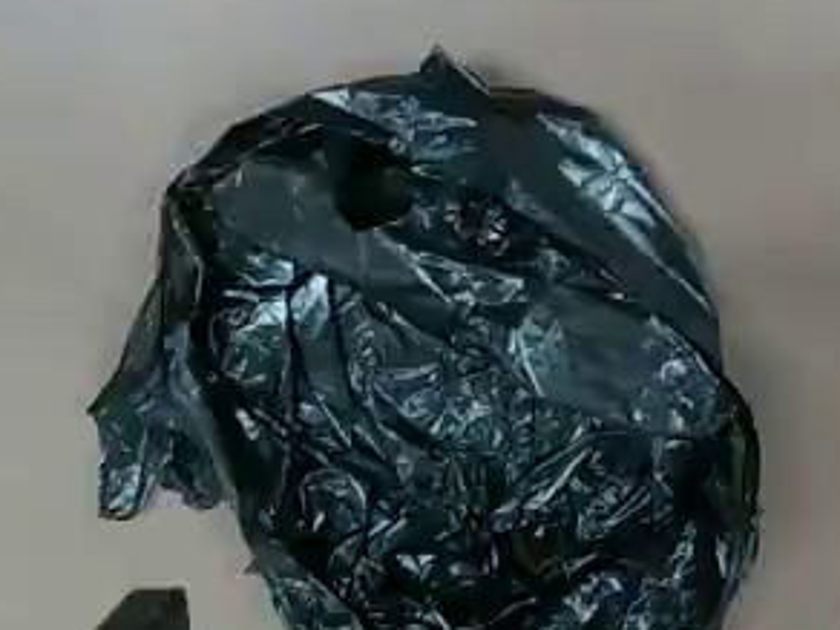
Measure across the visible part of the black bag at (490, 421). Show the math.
Physical size ≈ 37.1 cm
Opposite edges: (174, 181), (728, 602)
Size in the image = √((728 − 174)² + (602 − 181)²) = 696 px
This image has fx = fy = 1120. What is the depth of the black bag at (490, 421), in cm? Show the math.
Distance from the camera = focal length × physical size ÷ size in the image = 1120 × 37.1 ÷ 696 = 59.7 cm
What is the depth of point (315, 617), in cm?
62.7
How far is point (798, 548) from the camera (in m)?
0.666
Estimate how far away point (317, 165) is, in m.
0.535
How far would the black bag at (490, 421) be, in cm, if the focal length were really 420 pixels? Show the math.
Distance from the camera = focal length × physical size ÷ size in the image = 420 × 37.1 ÷ 696 = 22.4 cm
